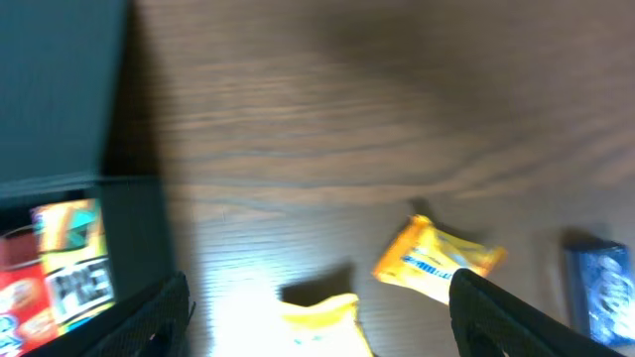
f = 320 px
Operator: Cropping away the lower part of the picture bit by bit, which of the blue Cadbury Dairy Milk bar seen at <598, 262> or the lid seen at <63, 34> is the last to remain?
Robot: the lid
Operator: Scanning the photo from left to right, which object comes up first: the lid seen at <63, 34> or the yellow packet seen at <427, 254>?
Robot: the lid
Operator: From the camera's perspective, if the gripper moves sideways to knock the blue Cadbury Dairy Milk bar seen at <598, 262> aside, is the gripper side closest to the blue Cadbury Dairy Milk bar seen at <598, 262> its left or right?
Robot: right
Operator: After a horizontal flip of this photo, the gripper would be on which side of the yellow packet seen at <427, 254>: right or left?
Robot: right
Operator: In a horizontally mirrored copy of this shot, the blue Cadbury Dairy Milk bar seen at <598, 262> sits on which side of the lid seen at <63, 34>, left or right?
Robot: left
